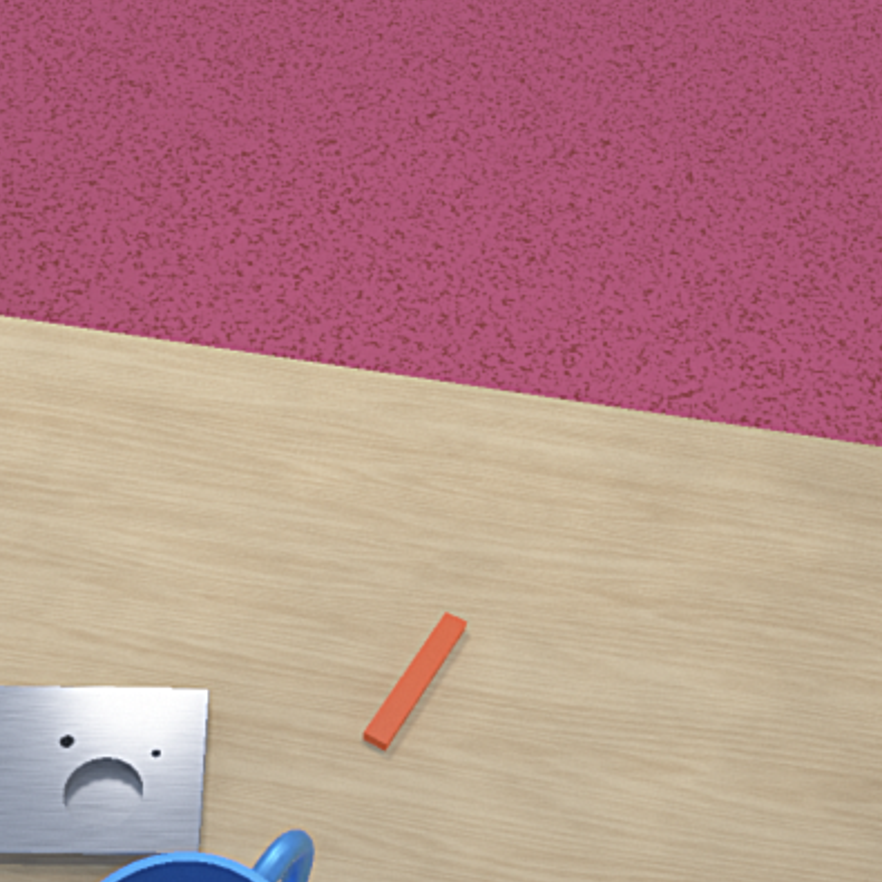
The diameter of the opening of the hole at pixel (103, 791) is 3.2 cm.
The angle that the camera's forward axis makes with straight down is 47 degrees.
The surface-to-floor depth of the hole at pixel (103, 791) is 0.8 cm.
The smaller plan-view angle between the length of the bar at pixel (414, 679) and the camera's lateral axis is 63 degrees.
